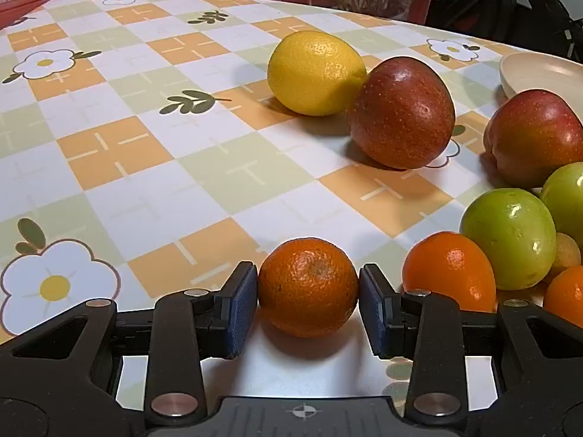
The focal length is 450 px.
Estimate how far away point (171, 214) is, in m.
0.211
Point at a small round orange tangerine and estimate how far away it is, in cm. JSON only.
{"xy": [309, 284], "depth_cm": 14.3}
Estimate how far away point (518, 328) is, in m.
0.083
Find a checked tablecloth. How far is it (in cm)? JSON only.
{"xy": [136, 152], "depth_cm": 24.5}
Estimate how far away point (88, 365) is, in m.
0.068
